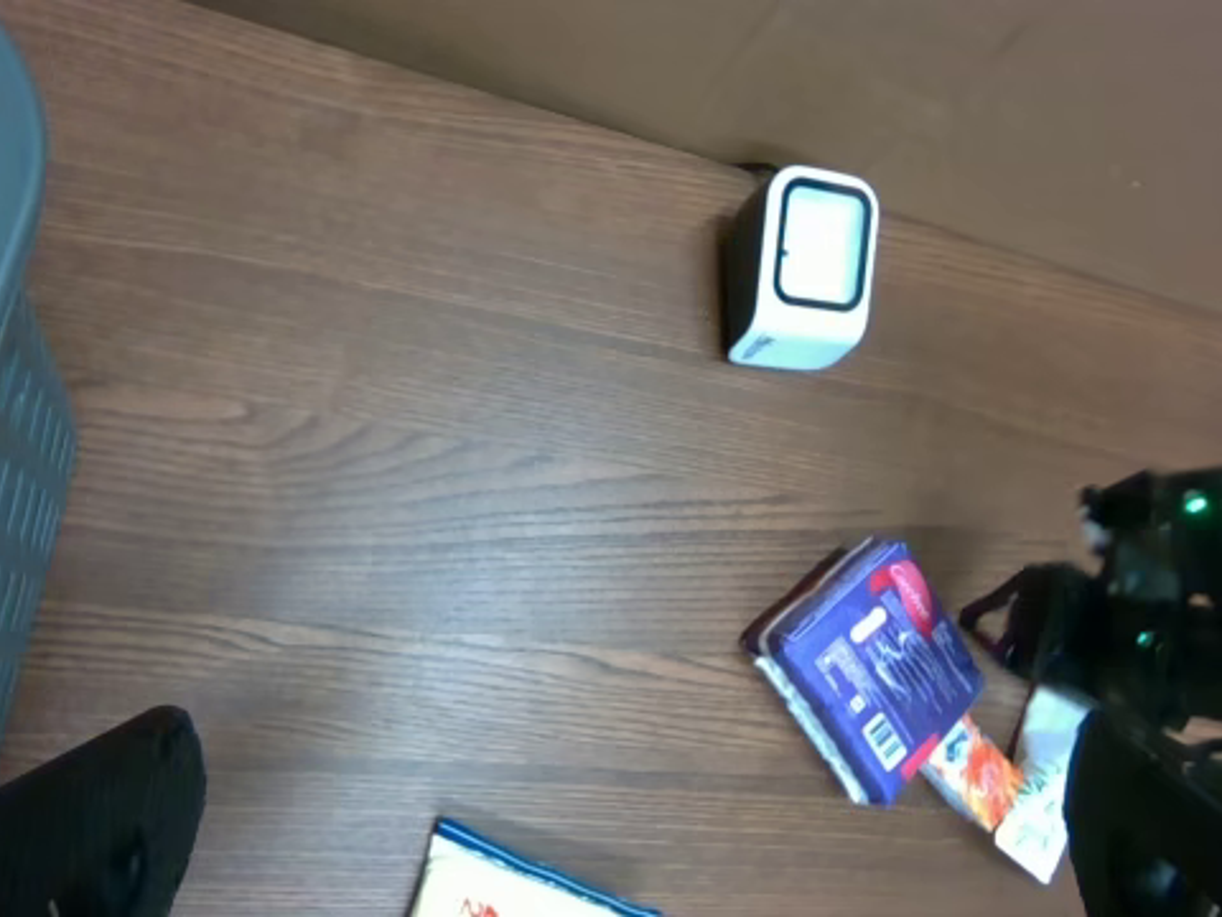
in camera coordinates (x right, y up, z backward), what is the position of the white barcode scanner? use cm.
(12.1, 14.1, -55.5)

